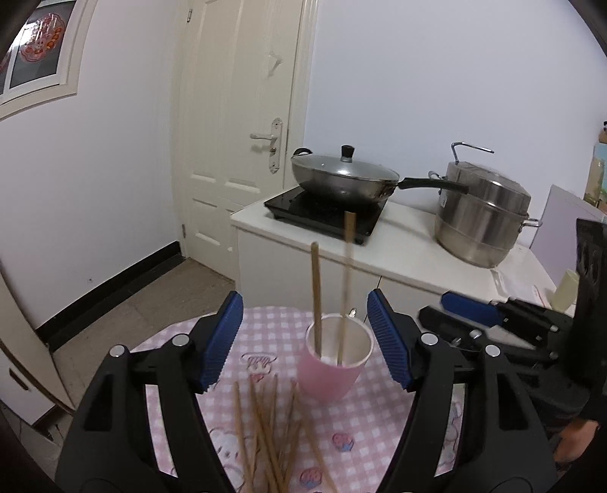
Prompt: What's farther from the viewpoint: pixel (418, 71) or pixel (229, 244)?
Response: pixel (229, 244)

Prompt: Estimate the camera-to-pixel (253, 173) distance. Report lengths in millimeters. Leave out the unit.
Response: 1112

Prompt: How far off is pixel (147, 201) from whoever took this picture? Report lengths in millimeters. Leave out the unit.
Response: 1294

